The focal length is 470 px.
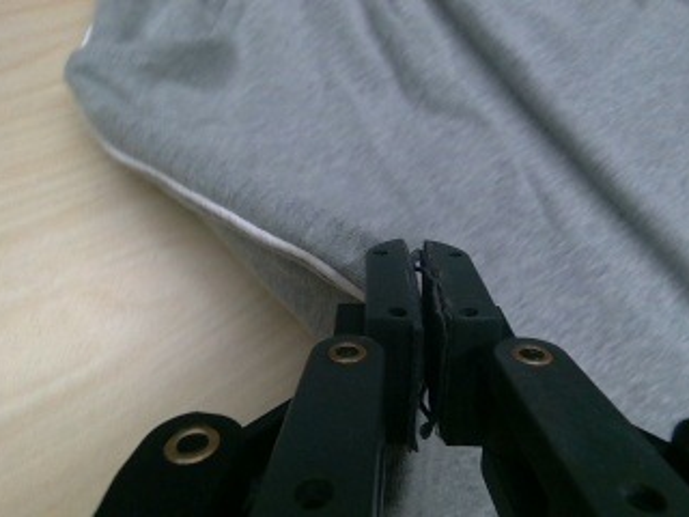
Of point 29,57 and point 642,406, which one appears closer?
point 642,406

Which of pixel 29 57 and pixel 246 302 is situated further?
pixel 29 57

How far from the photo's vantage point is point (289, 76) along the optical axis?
22.0 centimetres

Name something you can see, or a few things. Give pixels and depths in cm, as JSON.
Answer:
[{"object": "shorts", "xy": [522, 138], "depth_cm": 21.6}]

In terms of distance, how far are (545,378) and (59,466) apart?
0.145 meters

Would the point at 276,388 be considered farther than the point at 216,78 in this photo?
No

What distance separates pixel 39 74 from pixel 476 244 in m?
0.202

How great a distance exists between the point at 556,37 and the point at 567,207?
11.0 centimetres

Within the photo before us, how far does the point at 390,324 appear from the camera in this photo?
0.081 meters

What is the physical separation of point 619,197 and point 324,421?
204 millimetres

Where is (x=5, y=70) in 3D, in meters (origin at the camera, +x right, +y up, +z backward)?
(-0.145, 0.081, -0.208)

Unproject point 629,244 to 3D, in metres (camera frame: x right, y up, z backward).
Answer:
(0.125, 0.006, -0.197)

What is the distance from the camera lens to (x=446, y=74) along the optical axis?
0.748 feet

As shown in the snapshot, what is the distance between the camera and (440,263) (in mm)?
103

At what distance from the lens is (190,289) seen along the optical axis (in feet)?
0.567

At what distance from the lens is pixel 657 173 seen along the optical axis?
22.0 centimetres

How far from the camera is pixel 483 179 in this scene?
0.641 ft

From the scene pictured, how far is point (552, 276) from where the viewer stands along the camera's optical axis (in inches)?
7.35
